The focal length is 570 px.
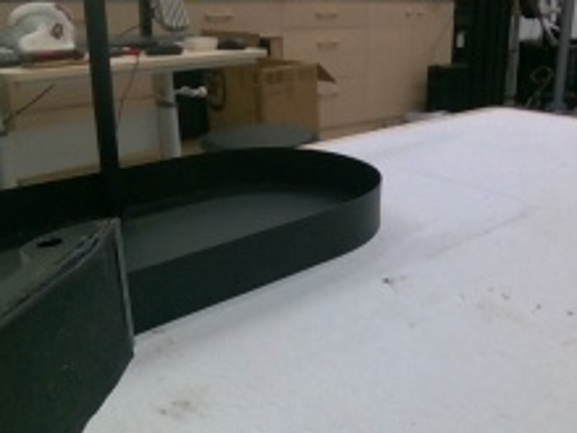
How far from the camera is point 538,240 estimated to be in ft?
1.099

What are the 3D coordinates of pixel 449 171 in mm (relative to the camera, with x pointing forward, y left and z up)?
(475, -138, 38)

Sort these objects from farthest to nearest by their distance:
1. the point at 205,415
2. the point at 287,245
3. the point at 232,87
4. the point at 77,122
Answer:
the point at 232,87, the point at 77,122, the point at 287,245, the point at 205,415

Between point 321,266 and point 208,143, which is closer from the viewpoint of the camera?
point 321,266

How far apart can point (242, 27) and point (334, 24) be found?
1.740ft

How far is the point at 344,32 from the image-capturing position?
2994mm

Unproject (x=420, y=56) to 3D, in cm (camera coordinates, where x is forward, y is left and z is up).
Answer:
(330.4, -78.8, 94.8)

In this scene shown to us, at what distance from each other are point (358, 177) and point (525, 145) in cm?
24.7

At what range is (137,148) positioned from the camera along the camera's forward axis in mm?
2069

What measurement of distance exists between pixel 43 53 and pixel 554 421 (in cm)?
156.1

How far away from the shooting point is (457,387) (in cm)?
21.0

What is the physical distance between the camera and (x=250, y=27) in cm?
272.0

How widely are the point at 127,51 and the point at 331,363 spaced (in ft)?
5.305

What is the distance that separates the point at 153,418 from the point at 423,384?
0.099m

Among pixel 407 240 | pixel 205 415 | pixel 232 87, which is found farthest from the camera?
pixel 232 87

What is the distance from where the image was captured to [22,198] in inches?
14.23

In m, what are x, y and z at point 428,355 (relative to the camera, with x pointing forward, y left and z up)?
(0.230, -0.058, -0.057)

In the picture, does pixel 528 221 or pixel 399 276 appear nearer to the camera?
pixel 399 276

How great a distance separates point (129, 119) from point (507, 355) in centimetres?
195.0

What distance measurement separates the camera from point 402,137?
59.5 centimetres

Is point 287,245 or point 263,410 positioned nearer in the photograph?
point 263,410

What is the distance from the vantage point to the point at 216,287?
10.87 inches

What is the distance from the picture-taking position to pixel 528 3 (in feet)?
10.408
